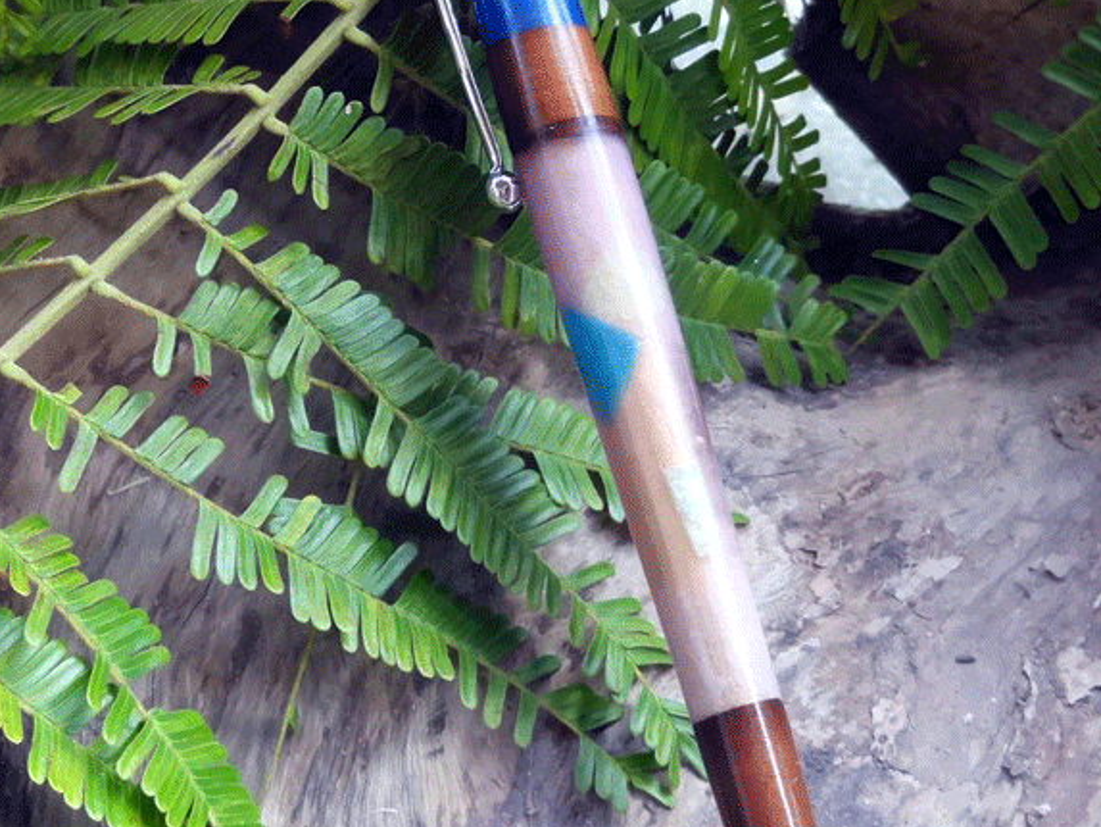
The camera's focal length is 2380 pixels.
Tell me how long the pink resin section at [650, 416] is, end to end.
A: 0.112 meters
B: 0.215 meters
C: 0.058 meters

C

How wide is the pink resin section at [650, 416] where the fingers would close on it? I need it in m.

0.010 meters

